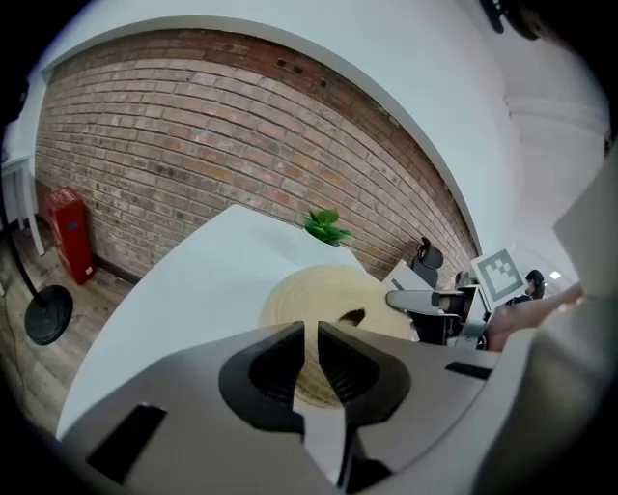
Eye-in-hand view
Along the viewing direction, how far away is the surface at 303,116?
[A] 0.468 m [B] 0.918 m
[A]
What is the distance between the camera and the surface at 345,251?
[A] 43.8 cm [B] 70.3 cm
[B]
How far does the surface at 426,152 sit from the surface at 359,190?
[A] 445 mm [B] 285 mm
[A]
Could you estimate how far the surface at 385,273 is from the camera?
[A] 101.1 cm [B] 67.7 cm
[A]
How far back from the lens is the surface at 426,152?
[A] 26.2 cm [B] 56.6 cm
[B]
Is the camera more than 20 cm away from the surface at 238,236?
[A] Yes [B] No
[A]
